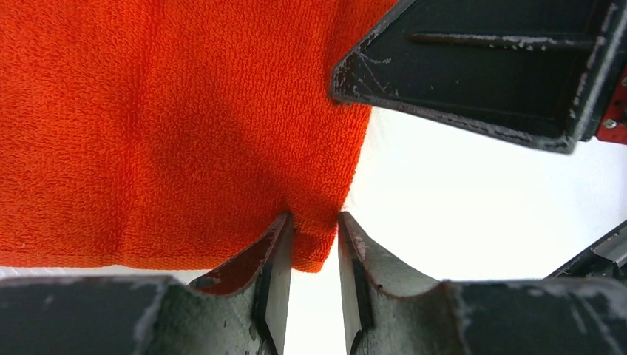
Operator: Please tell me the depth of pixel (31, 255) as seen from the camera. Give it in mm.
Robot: 111 mm.
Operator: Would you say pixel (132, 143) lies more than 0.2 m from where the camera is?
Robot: no
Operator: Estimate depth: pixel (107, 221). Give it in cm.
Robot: Looks like 12.0 cm.
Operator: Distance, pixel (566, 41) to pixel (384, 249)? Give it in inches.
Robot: ~2.7 in
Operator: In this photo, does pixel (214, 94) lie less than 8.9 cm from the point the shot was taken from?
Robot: no
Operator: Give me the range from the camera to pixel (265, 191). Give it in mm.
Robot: The depth is 135 mm.
